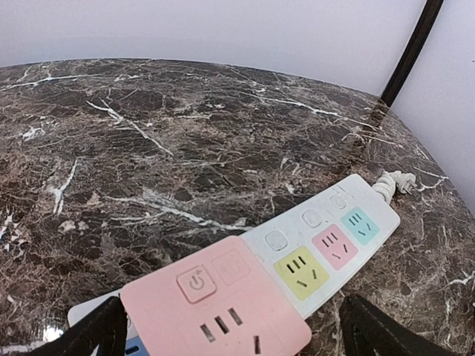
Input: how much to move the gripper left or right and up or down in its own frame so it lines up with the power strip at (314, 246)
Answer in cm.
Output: 6.2 centimetres to the right, 3.9 centimetres down
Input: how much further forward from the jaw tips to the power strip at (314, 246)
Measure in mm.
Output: about 89 millimetres
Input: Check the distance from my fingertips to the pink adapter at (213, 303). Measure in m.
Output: about 0.011 metres
